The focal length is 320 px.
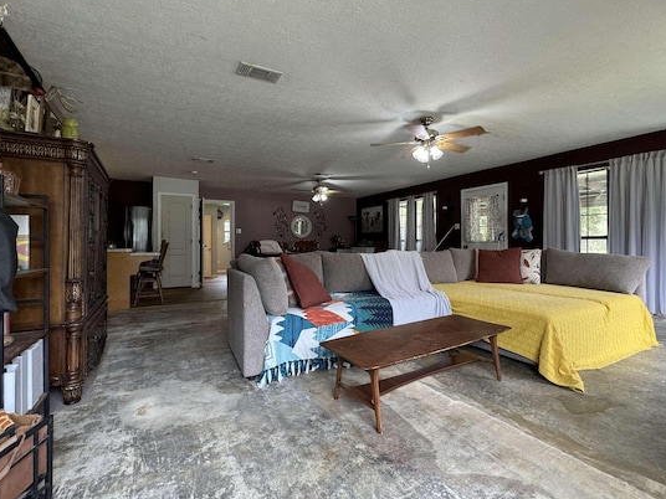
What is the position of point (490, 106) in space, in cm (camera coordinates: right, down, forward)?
(154, -141, 307)

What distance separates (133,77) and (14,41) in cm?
67

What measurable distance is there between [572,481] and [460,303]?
1932 millimetres

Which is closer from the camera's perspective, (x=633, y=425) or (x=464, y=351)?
(x=633, y=425)

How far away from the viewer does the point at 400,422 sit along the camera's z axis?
1806 millimetres

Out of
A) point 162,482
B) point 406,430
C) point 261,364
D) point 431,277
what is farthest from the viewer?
point 431,277

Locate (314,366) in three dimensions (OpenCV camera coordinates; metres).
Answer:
(-0.14, 0.93, 2.60)

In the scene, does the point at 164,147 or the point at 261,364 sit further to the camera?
the point at 164,147

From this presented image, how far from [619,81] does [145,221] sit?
7473 mm

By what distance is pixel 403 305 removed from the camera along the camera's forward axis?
3.00m

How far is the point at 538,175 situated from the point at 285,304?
4.86 meters

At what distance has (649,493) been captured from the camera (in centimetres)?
127

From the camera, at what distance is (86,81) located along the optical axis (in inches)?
104

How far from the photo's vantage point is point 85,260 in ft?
6.97

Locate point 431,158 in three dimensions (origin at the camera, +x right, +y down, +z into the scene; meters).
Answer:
(1.10, -1.02, 3.52)

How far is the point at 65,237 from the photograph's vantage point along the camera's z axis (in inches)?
77.7

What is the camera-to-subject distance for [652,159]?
12.7ft

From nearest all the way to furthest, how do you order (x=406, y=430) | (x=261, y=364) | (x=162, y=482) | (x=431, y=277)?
(x=162, y=482)
(x=406, y=430)
(x=261, y=364)
(x=431, y=277)

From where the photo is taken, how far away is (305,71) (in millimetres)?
2461

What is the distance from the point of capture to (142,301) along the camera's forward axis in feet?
18.1

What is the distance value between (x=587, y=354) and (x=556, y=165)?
355cm

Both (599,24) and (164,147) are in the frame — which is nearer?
(599,24)

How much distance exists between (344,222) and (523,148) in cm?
570
